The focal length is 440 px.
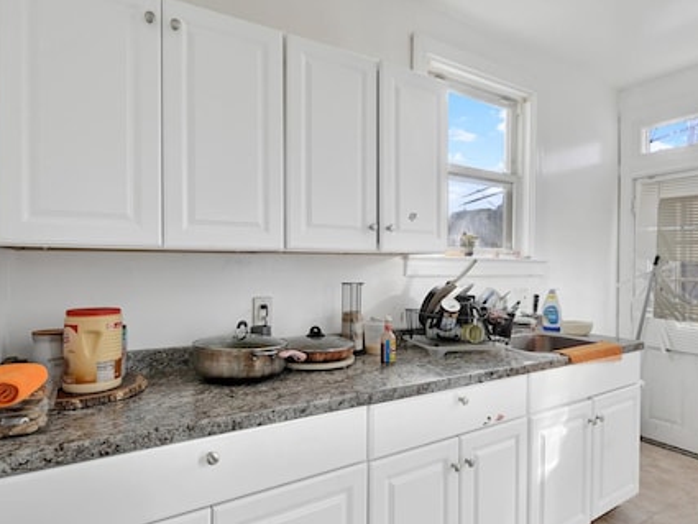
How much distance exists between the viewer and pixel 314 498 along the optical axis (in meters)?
1.28

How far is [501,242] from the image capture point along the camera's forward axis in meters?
2.85

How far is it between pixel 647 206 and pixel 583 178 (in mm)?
566

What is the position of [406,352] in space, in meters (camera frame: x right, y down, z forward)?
(0.27, 0.41, 1.97)

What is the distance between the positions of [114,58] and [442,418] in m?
1.53

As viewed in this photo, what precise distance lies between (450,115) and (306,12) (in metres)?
1.03

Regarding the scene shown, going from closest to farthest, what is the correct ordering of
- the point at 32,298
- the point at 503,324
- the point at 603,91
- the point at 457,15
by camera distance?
the point at 32,298, the point at 503,324, the point at 457,15, the point at 603,91

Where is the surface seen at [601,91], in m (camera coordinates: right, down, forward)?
(1.97, -1.32, 3.32)

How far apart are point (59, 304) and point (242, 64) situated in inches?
40.1

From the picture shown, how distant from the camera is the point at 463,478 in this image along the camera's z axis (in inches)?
61.8

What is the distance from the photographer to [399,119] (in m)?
1.91

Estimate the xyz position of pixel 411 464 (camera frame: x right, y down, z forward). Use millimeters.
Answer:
(213, 676, 1453)

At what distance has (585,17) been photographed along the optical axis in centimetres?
249

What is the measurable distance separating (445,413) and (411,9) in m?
2.06

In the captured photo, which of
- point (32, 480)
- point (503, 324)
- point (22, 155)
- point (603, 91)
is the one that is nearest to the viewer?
point (32, 480)

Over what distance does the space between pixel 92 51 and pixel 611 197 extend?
3.49 m

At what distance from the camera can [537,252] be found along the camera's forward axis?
9.56ft

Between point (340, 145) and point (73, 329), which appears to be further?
point (340, 145)

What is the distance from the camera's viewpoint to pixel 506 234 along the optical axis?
287cm

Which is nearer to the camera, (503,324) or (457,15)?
(503,324)

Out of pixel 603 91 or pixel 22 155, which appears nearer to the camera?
pixel 22 155

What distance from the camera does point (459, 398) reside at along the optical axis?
1.56 meters

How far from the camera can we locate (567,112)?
3.09m
